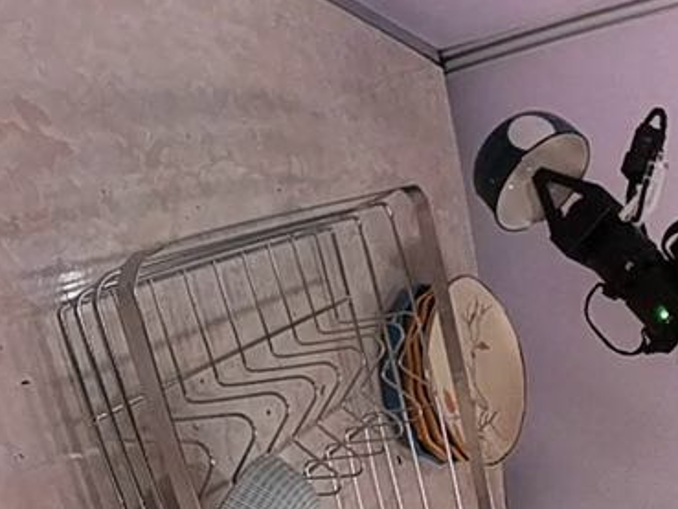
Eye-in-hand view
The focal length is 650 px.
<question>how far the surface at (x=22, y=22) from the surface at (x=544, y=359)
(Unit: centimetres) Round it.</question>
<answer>I get 81 centimeters.</answer>
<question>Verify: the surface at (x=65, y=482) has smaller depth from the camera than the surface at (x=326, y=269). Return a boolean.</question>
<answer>True</answer>
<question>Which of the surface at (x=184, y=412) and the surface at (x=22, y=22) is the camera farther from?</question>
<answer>The surface at (x=184, y=412) is the farther one.</answer>
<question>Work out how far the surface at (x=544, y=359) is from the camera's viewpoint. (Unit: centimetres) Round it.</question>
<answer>Depth: 92 centimeters.</answer>
